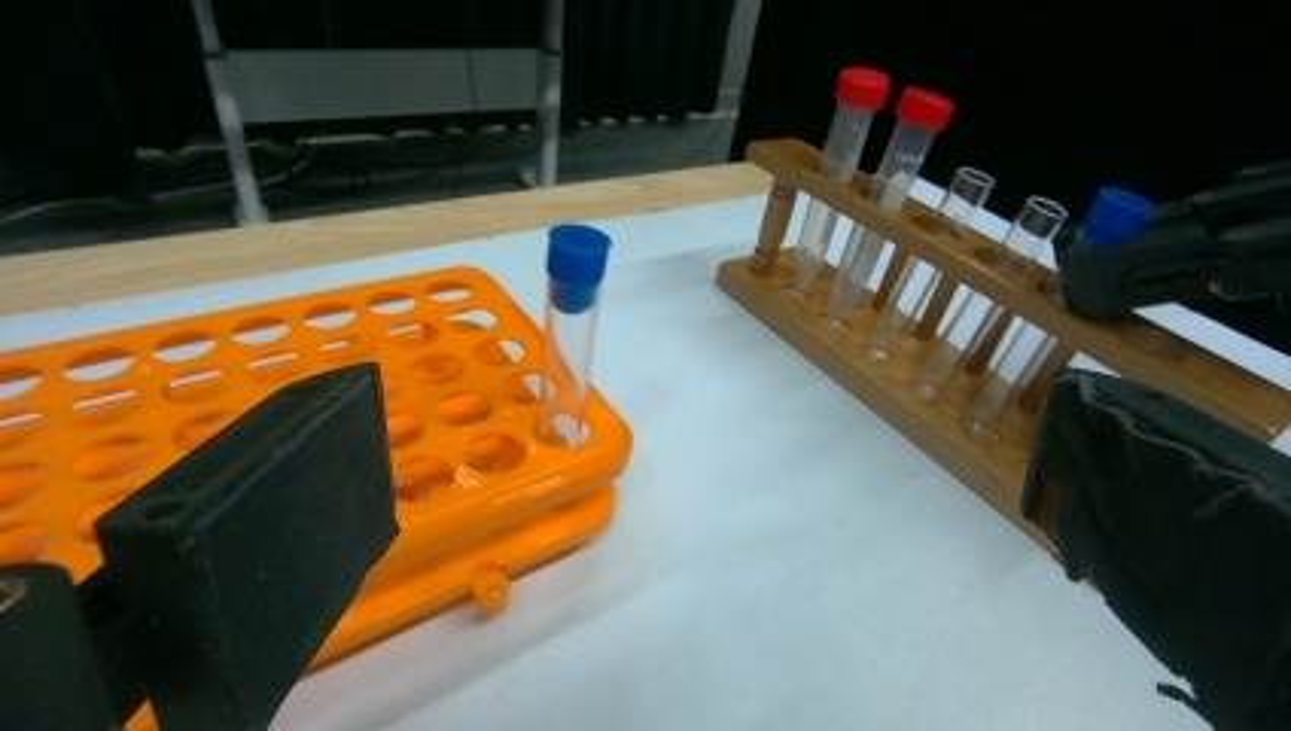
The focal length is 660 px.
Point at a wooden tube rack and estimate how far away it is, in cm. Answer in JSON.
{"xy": [1155, 357], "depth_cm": 22.0}
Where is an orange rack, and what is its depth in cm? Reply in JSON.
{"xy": [114, 397], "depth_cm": 19.5}
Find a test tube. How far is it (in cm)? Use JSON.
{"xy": [576, 242], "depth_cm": 16.8}
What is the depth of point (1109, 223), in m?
0.225
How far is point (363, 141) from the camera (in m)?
2.002
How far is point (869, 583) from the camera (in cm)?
23.6
